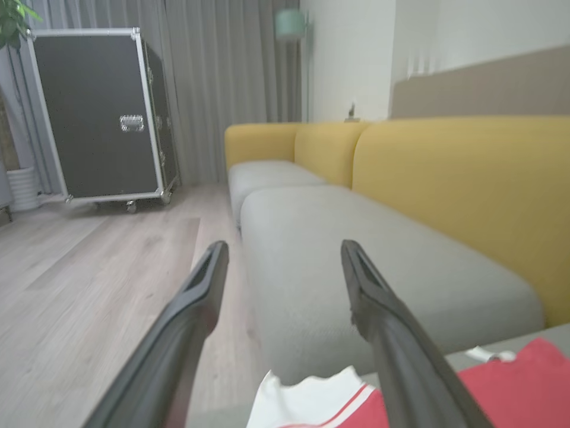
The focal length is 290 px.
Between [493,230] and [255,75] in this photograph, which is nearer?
[493,230]

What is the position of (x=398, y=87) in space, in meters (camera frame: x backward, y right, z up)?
(-1.663, 0.639, 0.715)

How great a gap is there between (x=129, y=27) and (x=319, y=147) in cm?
235.2

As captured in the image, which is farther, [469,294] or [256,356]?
[256,356]

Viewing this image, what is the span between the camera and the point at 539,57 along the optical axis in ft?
2.968

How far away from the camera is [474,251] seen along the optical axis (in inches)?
29.20

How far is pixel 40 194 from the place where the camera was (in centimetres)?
305.3

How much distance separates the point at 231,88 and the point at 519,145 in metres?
3.050

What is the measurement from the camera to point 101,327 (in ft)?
3.227

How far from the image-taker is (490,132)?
0.788 metres

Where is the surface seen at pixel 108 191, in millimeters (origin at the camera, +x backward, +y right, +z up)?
(-2195, -1348, 171)

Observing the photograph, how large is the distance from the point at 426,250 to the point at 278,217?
1.568 ft

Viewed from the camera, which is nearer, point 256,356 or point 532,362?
point 532,362

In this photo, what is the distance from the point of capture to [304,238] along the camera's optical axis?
2.650ft

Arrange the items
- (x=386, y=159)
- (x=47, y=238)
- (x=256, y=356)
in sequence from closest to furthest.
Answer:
(x=256, y=356) → (x=386, y=159) → (x=47, y=238)

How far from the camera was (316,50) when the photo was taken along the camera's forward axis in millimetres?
2817

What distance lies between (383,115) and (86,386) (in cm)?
187.8

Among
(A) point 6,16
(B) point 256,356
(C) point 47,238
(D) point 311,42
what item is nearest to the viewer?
(B) point 256,356

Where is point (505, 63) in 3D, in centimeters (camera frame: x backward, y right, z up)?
(-102.4, 78.3, 53.6)

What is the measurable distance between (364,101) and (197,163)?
2.063m

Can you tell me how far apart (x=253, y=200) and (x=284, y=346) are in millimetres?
858

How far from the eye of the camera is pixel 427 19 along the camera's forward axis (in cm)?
161.9

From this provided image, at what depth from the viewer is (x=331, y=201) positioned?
118.3 centimetres
